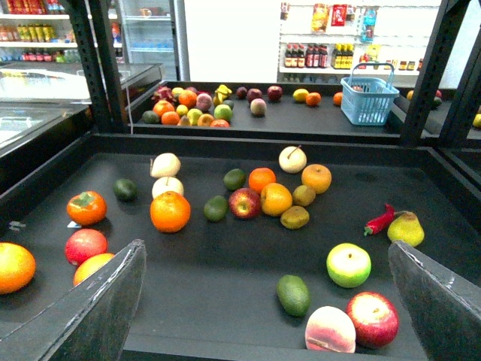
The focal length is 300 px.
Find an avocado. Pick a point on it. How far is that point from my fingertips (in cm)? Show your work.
Where the fingertips would meet: at (264, 251), depth ≈ 10.0 cm
Avocado: at (293, 294), depth ≈ 52.7 cm
Forward = object depth − fingertip depth = 52.7 − 10.0 = 42.7 cm
Right of the fingertips ≈ 8.5 cm
Down from the fingertips ≈ 17.2 cm
Straight-line distance = √(forward² + right² + down²) = √(42.7² + 8.5² + 17.2²) = 46.8 cm
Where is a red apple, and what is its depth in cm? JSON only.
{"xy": [373, 318], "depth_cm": 46.7}
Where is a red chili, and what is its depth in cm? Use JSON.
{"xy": [382, 219], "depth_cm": 74.1}
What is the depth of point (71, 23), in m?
0.873
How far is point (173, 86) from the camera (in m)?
1.887
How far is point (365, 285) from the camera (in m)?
0.597
